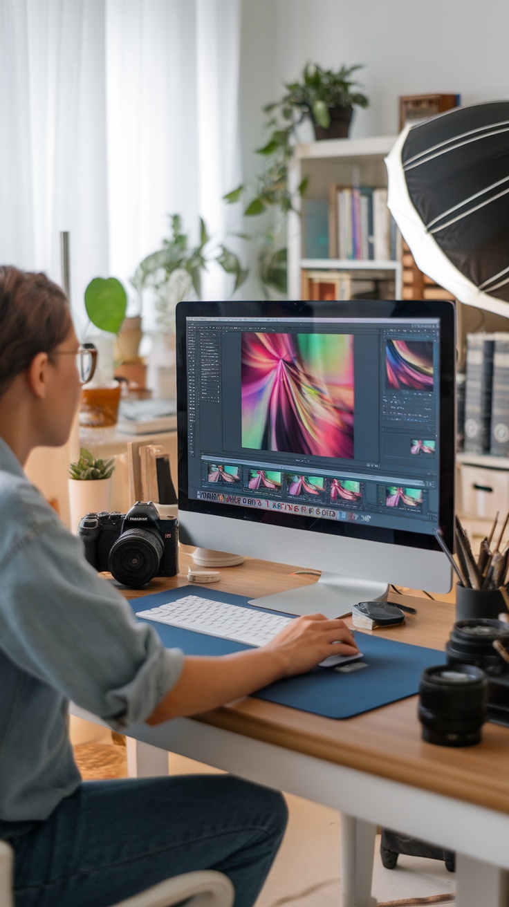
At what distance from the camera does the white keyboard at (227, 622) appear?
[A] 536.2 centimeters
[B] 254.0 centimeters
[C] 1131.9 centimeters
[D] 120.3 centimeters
[B] 254.0 centimeters
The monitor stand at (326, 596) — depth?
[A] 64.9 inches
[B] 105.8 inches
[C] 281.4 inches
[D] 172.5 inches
[B] 105.8 inches
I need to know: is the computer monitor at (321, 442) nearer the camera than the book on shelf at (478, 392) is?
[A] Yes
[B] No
[A] Yes
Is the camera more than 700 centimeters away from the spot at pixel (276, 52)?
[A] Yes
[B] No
[B] No
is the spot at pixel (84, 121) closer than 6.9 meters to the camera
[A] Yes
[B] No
[A] Yes
